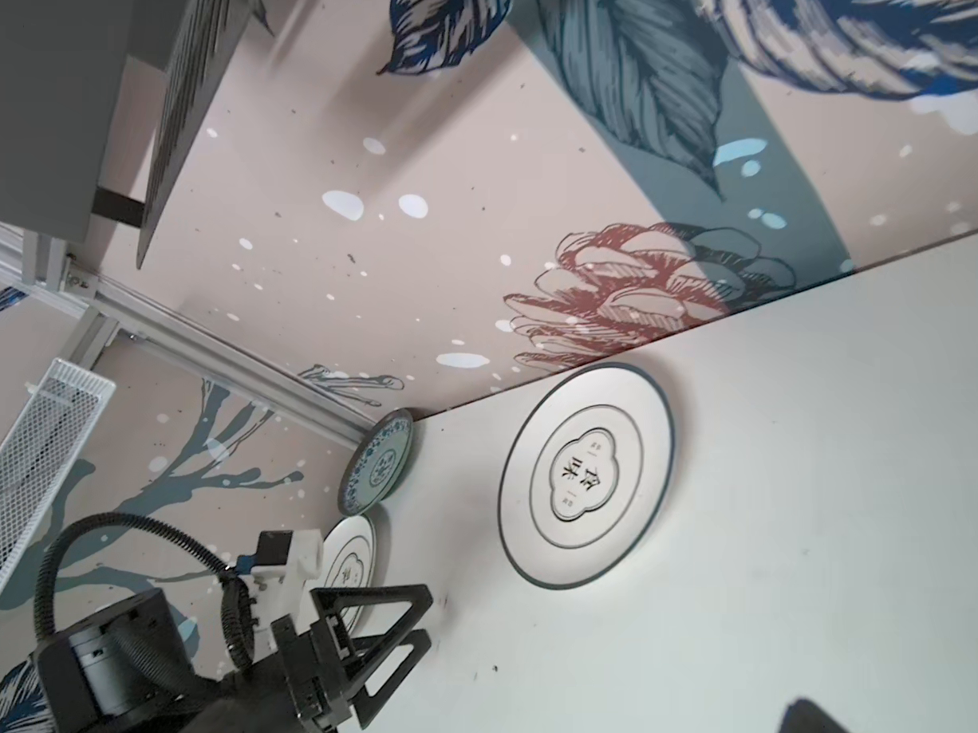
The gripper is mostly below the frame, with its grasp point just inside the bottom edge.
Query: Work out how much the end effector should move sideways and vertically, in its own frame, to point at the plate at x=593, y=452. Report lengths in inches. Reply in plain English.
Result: In gripper coordinates, pointing the fingers straight at the plate at x=593, y=452 calls for a shift of 2.8 inches right and 5.4 inches down.
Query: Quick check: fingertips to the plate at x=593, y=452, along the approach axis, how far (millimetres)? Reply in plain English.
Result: Depth-wise, along the approach, the plate at x=593, y=452 lies in front of the fingers by 328 millimetres.
